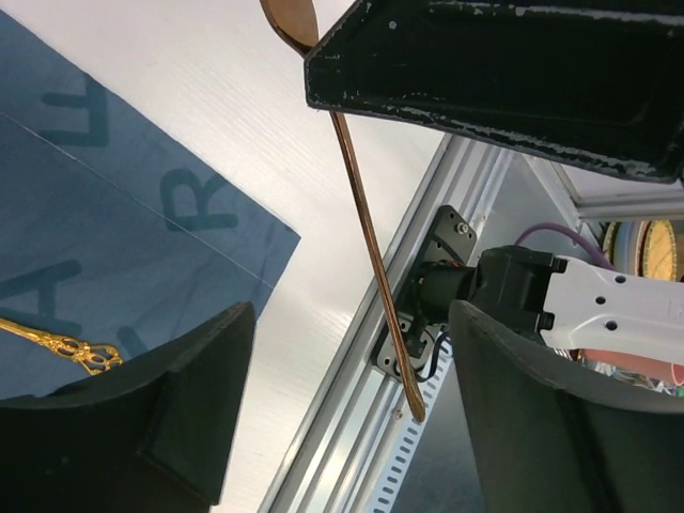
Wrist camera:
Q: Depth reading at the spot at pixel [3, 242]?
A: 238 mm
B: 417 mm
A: A
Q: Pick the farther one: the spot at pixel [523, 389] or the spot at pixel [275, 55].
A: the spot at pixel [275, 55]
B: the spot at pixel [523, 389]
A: A
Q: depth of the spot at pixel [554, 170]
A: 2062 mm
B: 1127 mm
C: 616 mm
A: C
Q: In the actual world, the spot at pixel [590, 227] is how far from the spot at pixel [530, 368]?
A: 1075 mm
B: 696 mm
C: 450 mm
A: B
